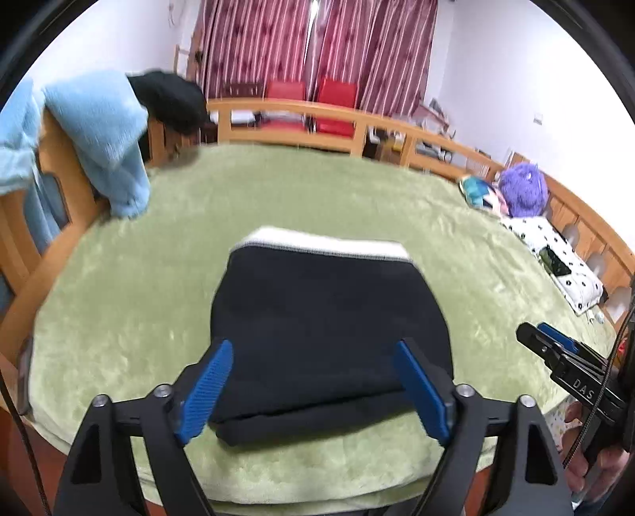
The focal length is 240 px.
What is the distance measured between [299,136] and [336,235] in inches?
28.45

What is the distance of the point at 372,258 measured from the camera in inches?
14.72

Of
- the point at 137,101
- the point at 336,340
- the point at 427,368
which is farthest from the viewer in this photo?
the point at 137,101

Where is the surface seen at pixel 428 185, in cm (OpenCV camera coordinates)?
(55.7, -43.6, 103.1)

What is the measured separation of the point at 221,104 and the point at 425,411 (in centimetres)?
121.7

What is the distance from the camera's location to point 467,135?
159.1 cm

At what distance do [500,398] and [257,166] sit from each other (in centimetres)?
99.7

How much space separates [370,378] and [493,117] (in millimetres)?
2169

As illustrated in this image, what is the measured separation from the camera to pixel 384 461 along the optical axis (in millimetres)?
226

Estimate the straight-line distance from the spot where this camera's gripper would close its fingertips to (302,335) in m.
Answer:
0.167

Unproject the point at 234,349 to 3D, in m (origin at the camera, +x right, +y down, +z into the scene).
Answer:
(-0.089, 0.084, 0.261)

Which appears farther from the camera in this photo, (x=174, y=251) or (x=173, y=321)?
(x=174, y=251)

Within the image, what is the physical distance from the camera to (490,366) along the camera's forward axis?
34.1 centimetres

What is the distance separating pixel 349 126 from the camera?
1791 mm

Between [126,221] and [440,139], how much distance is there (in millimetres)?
1397

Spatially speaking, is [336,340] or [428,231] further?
[428,231]

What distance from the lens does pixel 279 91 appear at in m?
1.722

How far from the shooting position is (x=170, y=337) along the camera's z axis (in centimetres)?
30.4

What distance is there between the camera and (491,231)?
821 millimetres

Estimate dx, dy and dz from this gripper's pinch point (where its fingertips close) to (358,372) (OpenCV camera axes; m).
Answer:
(0.053, 0.077, 0.134)

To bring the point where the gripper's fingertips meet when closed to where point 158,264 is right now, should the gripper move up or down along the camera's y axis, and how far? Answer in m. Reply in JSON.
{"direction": "up", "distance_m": 0.058}

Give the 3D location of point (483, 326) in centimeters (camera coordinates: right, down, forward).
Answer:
(35.4, 10.6, 41.2)

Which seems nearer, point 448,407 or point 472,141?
point 448,407

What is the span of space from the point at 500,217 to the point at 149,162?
5.405ft

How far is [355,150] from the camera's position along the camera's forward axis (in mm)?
1077

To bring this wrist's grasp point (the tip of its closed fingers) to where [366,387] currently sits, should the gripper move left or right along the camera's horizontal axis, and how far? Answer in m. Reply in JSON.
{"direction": "right", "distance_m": 0.060}

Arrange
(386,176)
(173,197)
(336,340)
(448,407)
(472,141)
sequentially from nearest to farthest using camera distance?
(448,407), (336,340), (173,197), (386,176), (472,141)
